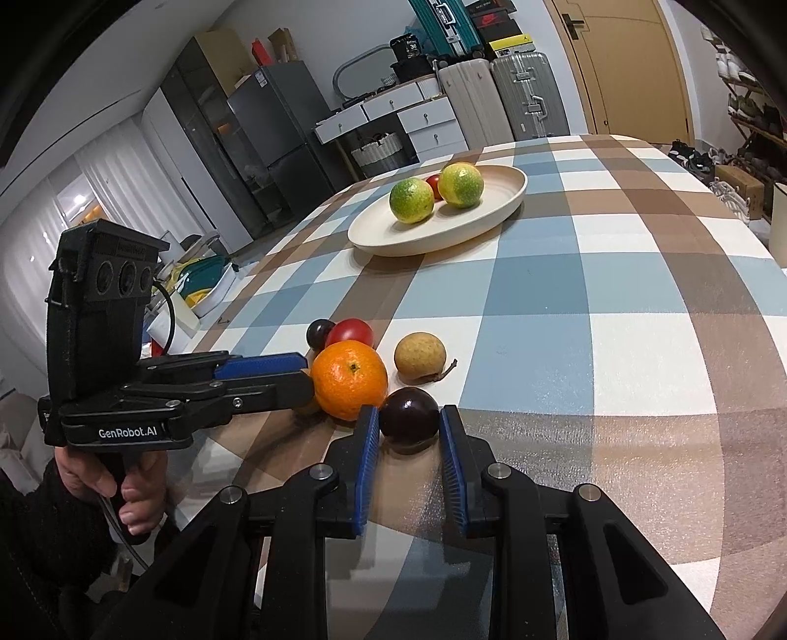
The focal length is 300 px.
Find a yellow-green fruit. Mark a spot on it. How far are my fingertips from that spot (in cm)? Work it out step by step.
Where the fingertips would meet: pixel (410, 424), depth ≈ 12.9 cm
Yellow-green fruit: pixel (419, 354), depth ≈ 14.9 cm
Ahead = object depth − fingertip depth = 14.9 − 12.9 = 2.0 cm
Right of the fingertips ≈ 0.5 cm
Down from the fingertips ≈ -3.0 cm
Straight-line distance = √(ahead² + right² + down²) = √(2.0² + 0.5² + (-3.0)²) = 3.6 cm
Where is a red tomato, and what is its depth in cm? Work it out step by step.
Position in the image: (348, 330)
Edges: (329, 332), (372, 332)
Span in the image = 372 − 329 = 43 px
True span ≈ 2.7 cm
Distance = focal length × true span / span in the image = 300 × 2.7 / 43 = 18.8 cm
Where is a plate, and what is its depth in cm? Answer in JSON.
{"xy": [375, 232], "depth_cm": 33.1}
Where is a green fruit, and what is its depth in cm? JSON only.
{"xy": [411, 198], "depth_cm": 28.1}
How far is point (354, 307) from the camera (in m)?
0.245
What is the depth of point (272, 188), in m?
2.312
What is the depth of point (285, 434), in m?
0.174
